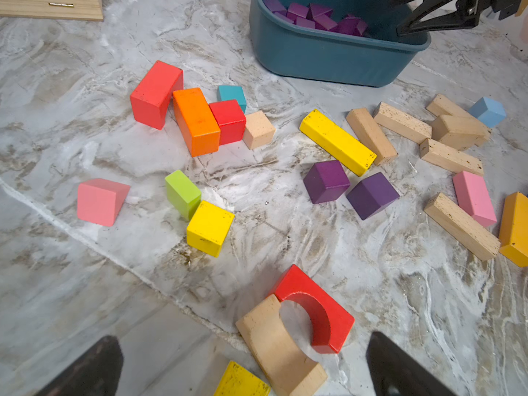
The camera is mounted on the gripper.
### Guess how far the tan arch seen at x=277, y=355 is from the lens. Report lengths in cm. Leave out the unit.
17.6

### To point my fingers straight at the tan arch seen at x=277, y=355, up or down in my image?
down

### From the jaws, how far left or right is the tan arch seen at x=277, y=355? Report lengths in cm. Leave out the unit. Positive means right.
2.3

